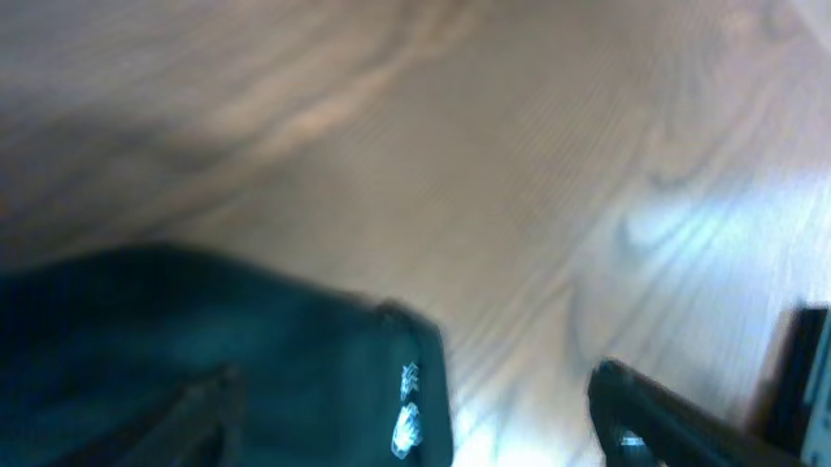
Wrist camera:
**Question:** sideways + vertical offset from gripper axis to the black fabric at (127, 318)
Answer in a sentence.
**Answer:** You'd move 12.7cm to the left and 4.2cm down.

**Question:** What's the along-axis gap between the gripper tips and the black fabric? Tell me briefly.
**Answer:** 7.8cm or so.

